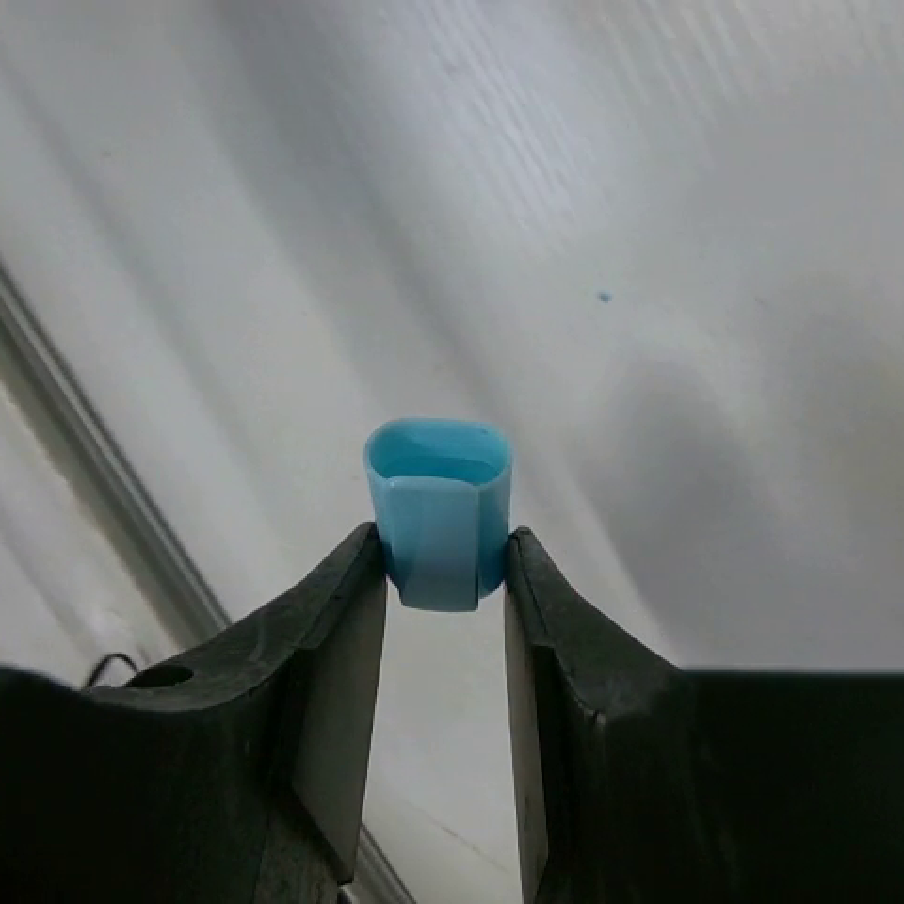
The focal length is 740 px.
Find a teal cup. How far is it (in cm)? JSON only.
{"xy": [439, 475], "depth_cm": 12.4}
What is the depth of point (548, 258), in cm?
18.6
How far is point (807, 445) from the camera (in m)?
0.171
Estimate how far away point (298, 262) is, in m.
0.233
